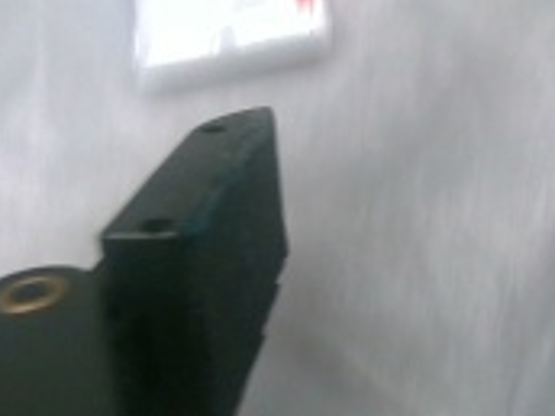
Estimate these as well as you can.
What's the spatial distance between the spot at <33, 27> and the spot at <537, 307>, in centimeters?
10 cm
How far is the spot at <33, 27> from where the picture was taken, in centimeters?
14 cm
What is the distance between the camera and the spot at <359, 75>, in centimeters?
13 cm
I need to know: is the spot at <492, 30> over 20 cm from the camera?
no
